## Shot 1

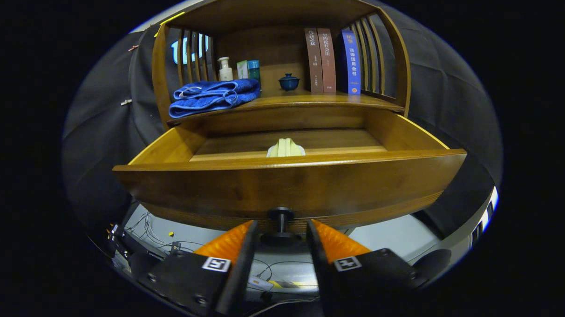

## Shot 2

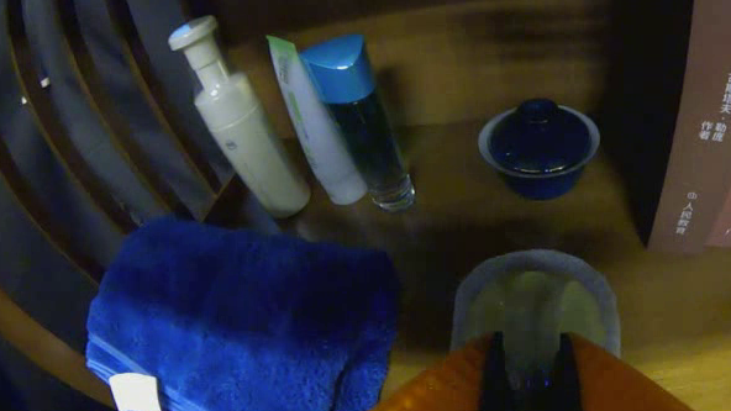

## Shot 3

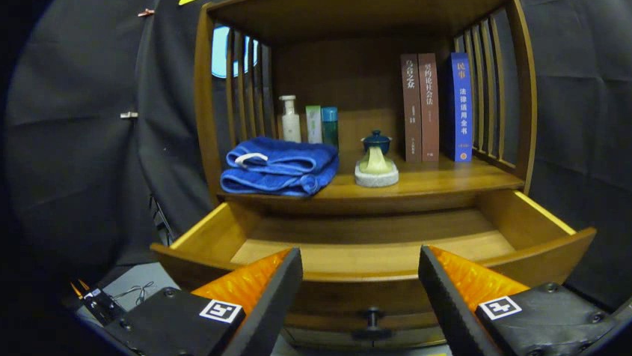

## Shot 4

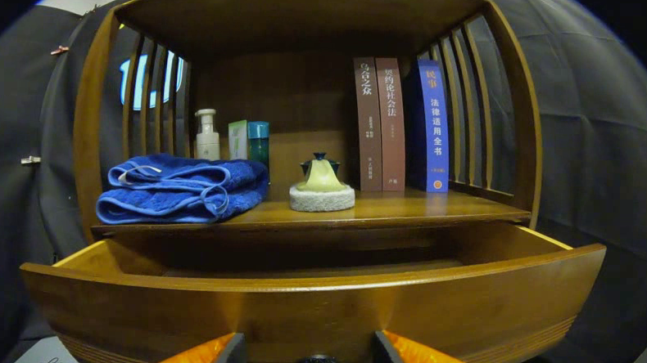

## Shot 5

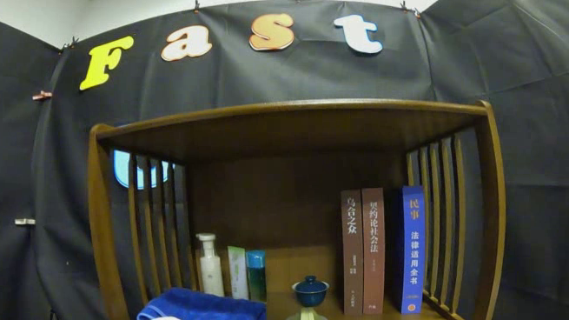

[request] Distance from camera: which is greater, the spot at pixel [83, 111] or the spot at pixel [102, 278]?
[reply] the spot at pixel [83, 111]
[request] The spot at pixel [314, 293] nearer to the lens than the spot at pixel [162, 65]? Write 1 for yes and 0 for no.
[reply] 1
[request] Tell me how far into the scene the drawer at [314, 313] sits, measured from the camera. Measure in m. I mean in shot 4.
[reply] 0.115 m
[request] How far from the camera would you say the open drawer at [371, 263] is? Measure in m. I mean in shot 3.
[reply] 0.357 m
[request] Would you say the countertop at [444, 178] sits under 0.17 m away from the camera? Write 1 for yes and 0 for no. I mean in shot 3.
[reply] 0
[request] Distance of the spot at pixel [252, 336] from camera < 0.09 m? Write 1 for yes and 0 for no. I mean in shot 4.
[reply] 0
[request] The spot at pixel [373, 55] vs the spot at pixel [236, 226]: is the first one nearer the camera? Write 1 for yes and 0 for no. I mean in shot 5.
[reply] 0
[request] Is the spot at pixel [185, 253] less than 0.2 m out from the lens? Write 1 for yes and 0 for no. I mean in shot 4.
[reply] 0
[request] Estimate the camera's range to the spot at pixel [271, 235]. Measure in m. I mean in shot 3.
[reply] 0.467 m
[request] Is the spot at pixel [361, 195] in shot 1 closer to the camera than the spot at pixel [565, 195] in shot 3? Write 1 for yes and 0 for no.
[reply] 1
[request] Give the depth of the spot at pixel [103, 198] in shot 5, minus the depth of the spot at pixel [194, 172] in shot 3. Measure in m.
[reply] -0.847 m
